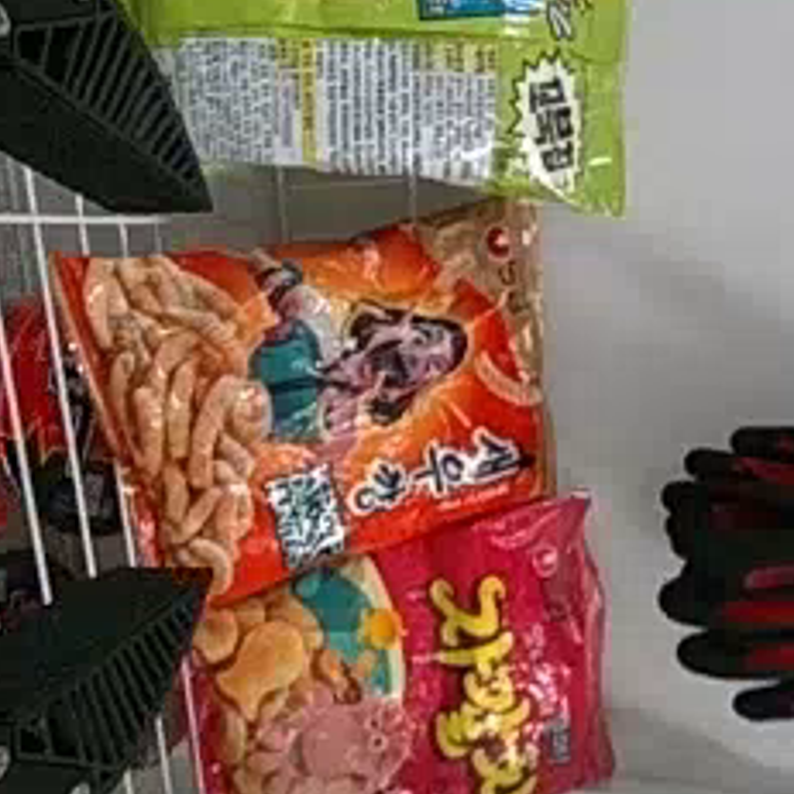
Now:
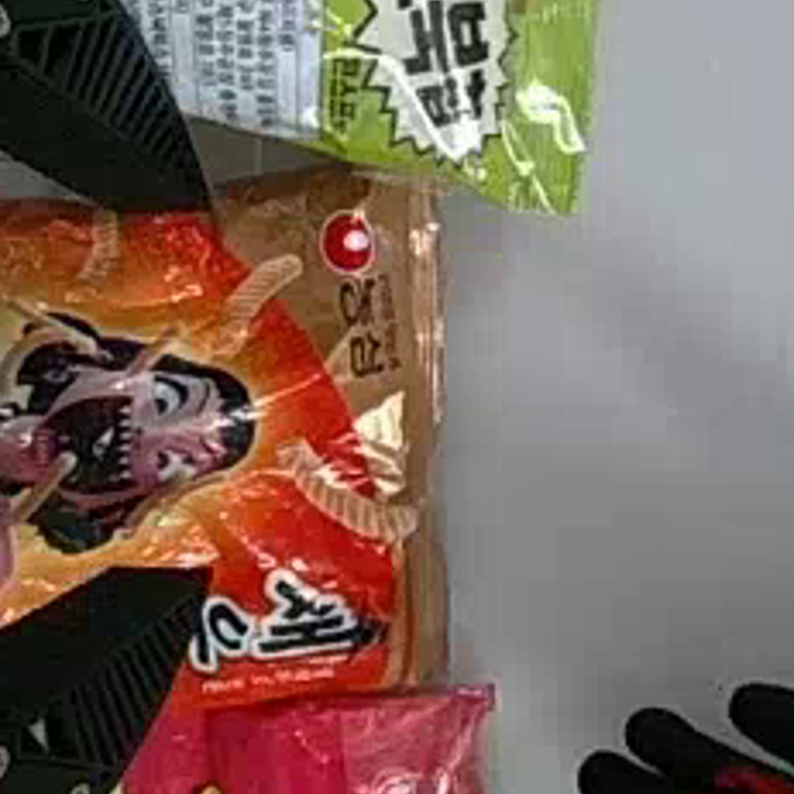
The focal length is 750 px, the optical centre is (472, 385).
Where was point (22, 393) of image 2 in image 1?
[353, 342]
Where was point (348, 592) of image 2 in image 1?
[514, 438]
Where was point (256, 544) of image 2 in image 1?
[465, 415]
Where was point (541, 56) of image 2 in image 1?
[598, 132]
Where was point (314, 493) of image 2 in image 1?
[491, 383]
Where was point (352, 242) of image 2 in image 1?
[500, 241]
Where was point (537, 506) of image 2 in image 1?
[601, 381]
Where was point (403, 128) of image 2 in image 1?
[534, 174]
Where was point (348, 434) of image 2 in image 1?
[506, 349]
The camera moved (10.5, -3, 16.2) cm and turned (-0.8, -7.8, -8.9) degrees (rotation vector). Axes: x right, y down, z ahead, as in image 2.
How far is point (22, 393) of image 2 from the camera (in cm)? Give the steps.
Same point in image 1: (353, 342)
Lens distortion: small
With the camera's turn undone = (353, 342) rotated by (0.8, 7.8, 8.9) degrees = (464, 322)
Disparity in x = 464 - 22 = 442 px
Pixels from centre = 464 - 472 = -8 px
Depth = (focal length · move right - pixels from centre · move ahead) / disparity = (750 · 10.5 - (-8) · 16.2) / 442 = (7875 - (-129.6)) / 442 = 8004.6 / 442 = 18.1 cm
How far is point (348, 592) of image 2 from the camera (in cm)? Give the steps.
Same point in image 1: (514, 438)
Lens distortion: small
With the camera's turn undone = (514, 438) rotated by (0.8, 7.8, 8.9) degrees = (609, 442)
Disparity in x = 609 - 348 = 261 px
Pixels from centre = 609 - 472 = 137 px
Depth = (focal length · move right - pixels from centre · move ahead) / disparity = (750 · 10.5 - 137 · 16.2) / 261 = (7875 - 2219.4) / 261 = 5655.6 / 261 = 21.7 cm
